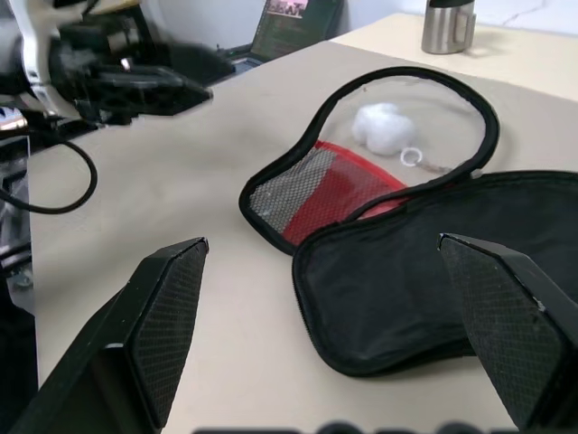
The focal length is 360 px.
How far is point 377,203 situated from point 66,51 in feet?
0.823

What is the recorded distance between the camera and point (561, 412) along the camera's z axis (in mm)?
61

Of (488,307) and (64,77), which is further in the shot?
(64,77)

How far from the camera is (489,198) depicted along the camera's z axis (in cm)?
29.2

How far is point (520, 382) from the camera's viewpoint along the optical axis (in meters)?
0.069

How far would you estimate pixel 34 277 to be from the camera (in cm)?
34.3

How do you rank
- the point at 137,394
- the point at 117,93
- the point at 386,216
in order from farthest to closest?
1. the point at 386,216
2. the point at 117,93
3. the point at 137,394

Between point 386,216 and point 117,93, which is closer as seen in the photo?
point 117,93

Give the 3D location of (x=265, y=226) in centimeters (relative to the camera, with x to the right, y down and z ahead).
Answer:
(-1.7, 1.0, 32.3)

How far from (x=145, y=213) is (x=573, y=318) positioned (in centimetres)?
37.4

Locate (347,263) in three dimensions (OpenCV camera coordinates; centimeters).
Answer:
(4.8, 3.7, 27.2)

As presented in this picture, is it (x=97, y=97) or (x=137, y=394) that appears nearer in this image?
(x=137, y=394)

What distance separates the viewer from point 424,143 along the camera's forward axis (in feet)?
1.258

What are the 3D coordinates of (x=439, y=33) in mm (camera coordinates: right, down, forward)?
(249, -291, 567)

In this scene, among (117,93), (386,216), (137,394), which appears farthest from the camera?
(386,216)

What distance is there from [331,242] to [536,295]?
222mm

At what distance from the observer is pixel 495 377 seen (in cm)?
7.8

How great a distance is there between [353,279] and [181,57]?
20.3cm

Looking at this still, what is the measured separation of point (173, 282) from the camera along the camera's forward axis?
0.077m

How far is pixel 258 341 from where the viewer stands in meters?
0.246

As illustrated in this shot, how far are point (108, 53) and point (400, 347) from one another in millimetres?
258

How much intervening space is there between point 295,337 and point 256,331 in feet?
0.096

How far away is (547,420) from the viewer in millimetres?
63
